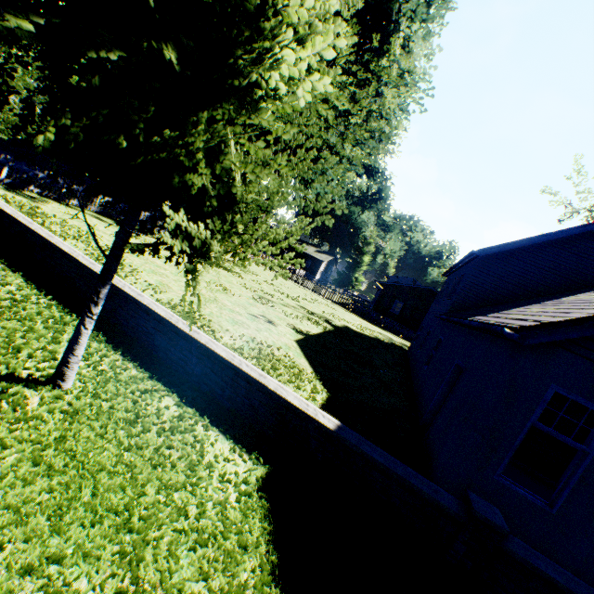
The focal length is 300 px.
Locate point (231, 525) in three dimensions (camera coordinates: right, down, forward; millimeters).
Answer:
(-688, 2406, 3123)

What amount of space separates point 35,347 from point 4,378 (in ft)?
3.10

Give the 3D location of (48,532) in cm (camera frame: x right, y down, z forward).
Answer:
(-200, 190, 239)

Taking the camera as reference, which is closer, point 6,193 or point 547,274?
point 6,193

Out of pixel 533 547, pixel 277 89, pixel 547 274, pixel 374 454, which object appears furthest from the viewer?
pixel 547 274

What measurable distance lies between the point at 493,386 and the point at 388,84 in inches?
1136

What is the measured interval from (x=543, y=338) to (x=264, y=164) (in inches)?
213

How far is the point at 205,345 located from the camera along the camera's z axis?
5340mm

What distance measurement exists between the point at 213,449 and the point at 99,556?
5.86 ft

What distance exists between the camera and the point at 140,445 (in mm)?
3578

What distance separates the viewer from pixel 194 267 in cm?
315

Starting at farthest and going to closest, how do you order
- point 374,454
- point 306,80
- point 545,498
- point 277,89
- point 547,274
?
point 547,274 → point 545,498 → point 374,454 → point 277,89 → point 306,80

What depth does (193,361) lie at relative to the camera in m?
5.45

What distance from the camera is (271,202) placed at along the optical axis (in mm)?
3352

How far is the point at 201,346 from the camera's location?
540 cm

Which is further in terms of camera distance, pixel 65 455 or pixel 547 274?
pixel 547 274

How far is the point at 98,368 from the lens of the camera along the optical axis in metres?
4.47

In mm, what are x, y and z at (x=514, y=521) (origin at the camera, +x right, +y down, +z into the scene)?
(4016, 4136, 5480)

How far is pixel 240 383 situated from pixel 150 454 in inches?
70.4

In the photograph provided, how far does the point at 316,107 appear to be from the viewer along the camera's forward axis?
3.69 meters

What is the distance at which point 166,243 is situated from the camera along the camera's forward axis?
3.57 m

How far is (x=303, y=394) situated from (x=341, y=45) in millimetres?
6345

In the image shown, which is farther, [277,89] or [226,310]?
[226,310]
